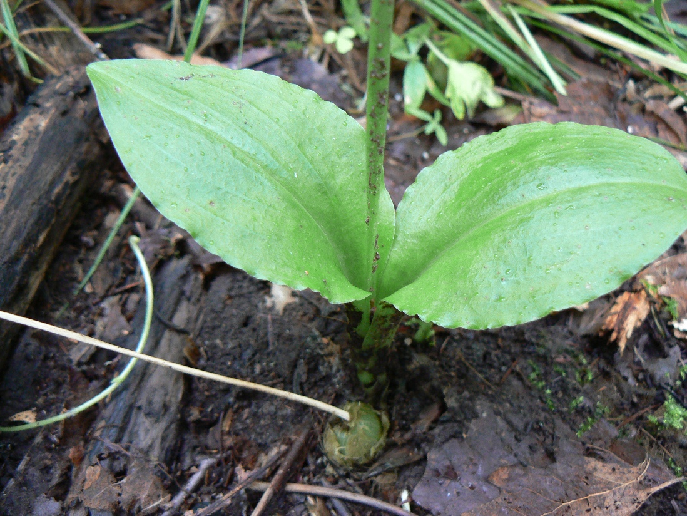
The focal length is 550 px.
> Estimate depth: the green grass blade at (109, 238). Use centimetres. Answer in a sentence.
The green grass blade at (109, 238) sits about 19.7 cm away.
> What's the minimum gripper opening that fits around the small green plant at (441, 76) (centimetres)? Tell me briefly.
Something like 3.7 cm.
> How far off is the small green plant at (441, 76) from whoever took this picture (centimetres)? Tell me briefly.
Depth: 23.8 cm.
> Tell me the distance from the camera to the dry brown leaf at (163, 55). Use centimetres. Tell me briefly.
Estimated at 24.7 cm.
